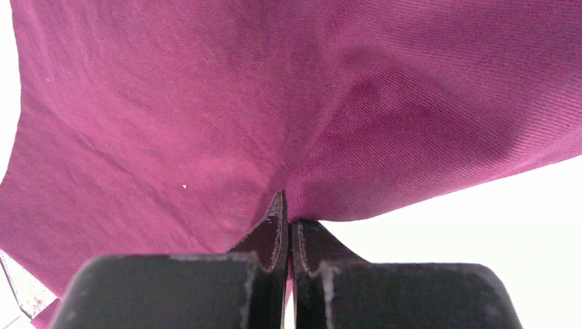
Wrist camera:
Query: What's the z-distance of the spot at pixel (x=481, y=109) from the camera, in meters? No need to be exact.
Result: Roughly 0.09 meters.
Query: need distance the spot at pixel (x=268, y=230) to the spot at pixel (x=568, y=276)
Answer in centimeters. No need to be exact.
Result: Straight line: 13 centimeters.
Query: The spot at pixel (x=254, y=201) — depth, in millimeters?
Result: It's roughly 184 millimeters from the lens.
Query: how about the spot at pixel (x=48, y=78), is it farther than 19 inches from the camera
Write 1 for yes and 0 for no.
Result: 0
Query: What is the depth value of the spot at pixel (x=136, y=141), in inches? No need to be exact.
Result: Roughly 8 inches.
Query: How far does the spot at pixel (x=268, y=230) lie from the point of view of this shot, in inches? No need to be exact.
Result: Roughly 4 inches.
